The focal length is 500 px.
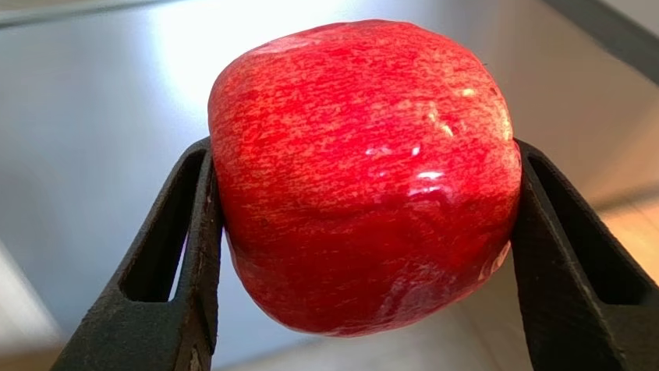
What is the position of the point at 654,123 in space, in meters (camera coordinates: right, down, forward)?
(0.673, -0.129, 1.043)

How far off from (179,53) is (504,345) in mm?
919

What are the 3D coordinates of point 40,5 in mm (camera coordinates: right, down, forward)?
(-253, -157, 426)

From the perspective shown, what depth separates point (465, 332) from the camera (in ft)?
3.623

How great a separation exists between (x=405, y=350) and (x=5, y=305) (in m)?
0.746

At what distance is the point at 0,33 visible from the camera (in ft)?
1.400

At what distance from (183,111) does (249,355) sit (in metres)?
0.616

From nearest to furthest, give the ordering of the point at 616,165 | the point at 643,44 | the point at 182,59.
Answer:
1. the point at 643,44
2. the point at 182,59
3. the point at 616,165

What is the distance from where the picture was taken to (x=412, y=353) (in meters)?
1.067

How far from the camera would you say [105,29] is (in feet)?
1.493

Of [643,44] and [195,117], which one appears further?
[195,117]

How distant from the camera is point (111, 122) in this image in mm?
525

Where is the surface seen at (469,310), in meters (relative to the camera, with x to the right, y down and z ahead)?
(0.310, 0.278, 1.134)

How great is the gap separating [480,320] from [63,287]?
83.7 centimetres

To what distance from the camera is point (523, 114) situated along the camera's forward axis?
81.1cm

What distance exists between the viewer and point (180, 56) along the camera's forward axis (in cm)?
49.9

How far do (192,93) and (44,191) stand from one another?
205 mm

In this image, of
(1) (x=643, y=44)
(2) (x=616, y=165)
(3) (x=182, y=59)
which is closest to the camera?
(1) (x=643, y=44)

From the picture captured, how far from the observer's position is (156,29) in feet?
1.546

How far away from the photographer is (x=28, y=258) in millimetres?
622

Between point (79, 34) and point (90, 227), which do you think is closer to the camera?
point (79, 34)

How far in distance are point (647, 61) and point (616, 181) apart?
3.112ft

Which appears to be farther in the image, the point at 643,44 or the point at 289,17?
the point at 289,17
